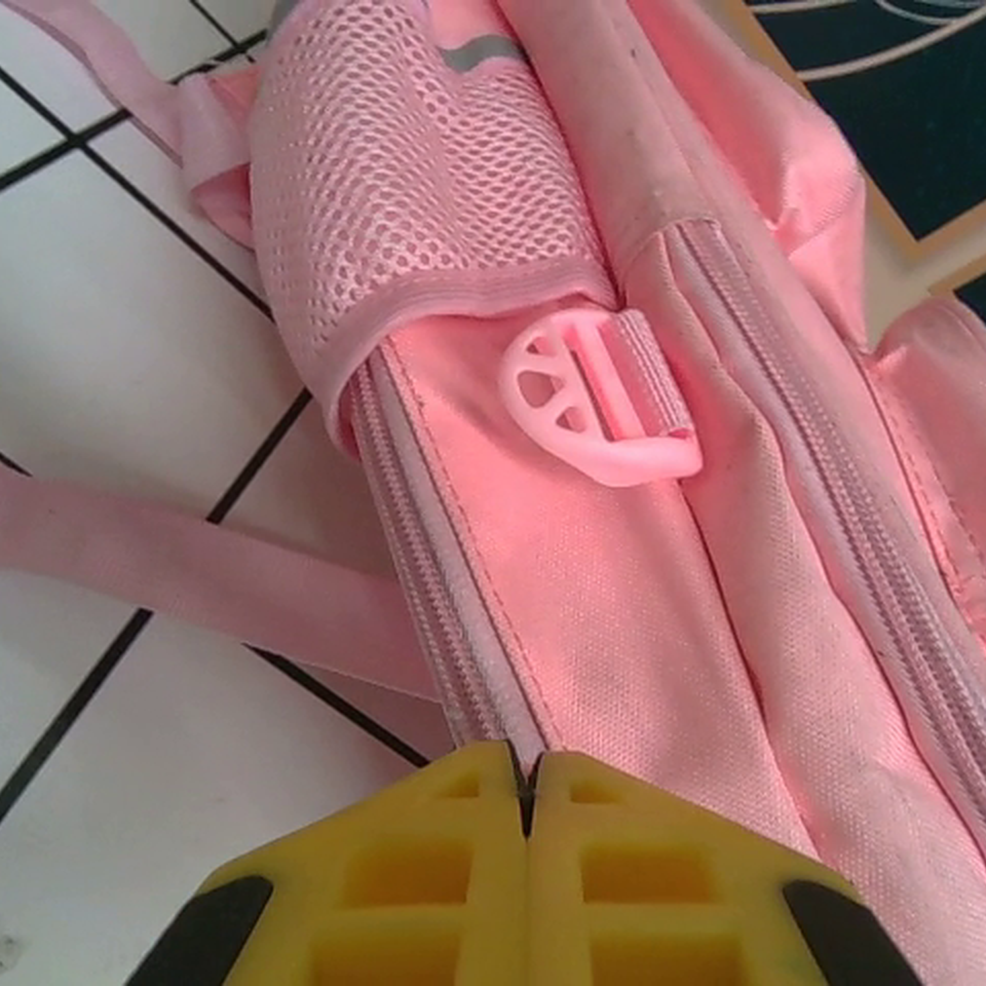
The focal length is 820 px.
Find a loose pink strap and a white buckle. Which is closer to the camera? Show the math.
Loose pink strap: pixel (120, 555), depth ≈ 19.9 cm
White buckle: pixel (582, 391), depth ≈ 14.8 cm
Comparison: 14.8 < 19.9
Closer: white buckle
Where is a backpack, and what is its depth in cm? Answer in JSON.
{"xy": [822, 514], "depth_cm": 14.6}
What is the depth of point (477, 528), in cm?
13.6
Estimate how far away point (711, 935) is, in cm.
5.8
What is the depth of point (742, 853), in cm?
6.8
